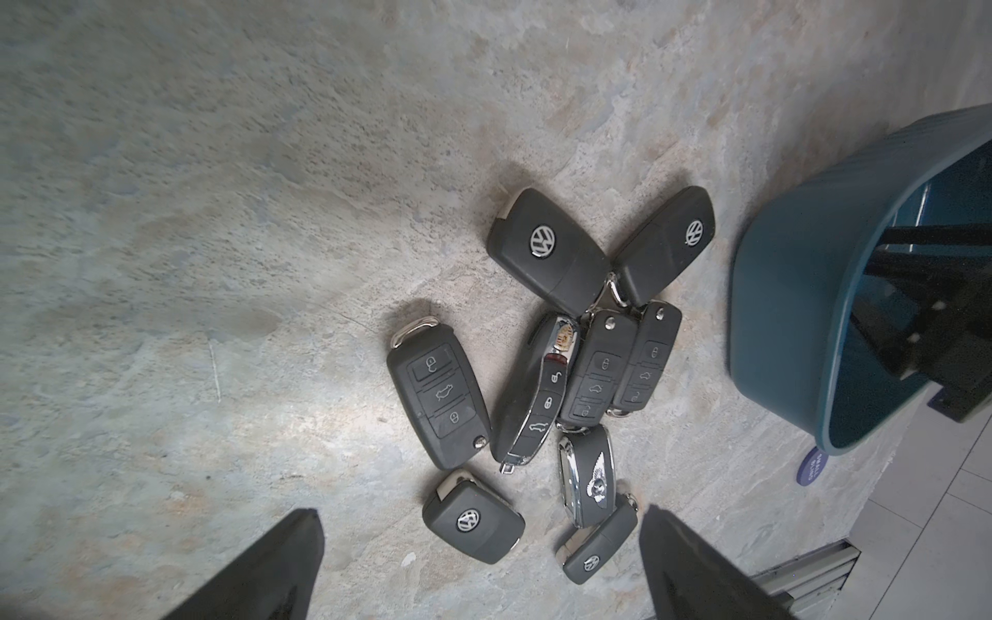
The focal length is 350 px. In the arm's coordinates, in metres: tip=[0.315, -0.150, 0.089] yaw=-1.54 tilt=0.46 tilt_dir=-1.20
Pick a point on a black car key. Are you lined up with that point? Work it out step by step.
Black car key: at (432, 373)
Going straight down, the gripper lands at: (422, 408)
Error right in the image ≈ 0.005 m
Error up in the image ≈ 0.014 m
Image right, in the arm's axes = (cos(yaw), sin(yaw)) = (cos(-1.54), sin(-1.54)) = (0.031, -1.000)
Image up, in the arm's axes = (-sin(yaw), cos(yaw)) = (1.000, 0.031)
Move = error right × image right + error up × image up = 0.005 × (0.031, -1.000) + 0.014 × (1.000, 0.031) = (0.014, -0.005) m
Target = tip + move = (0.315, -0.150) + (0.014, -0.005) = (0.329, -0.155) m
Length of the move = √(0.014² + (-0.005)²) = 0.015 m
Lined up (within 0.02 m)? 0.015 < 0.02, so yes
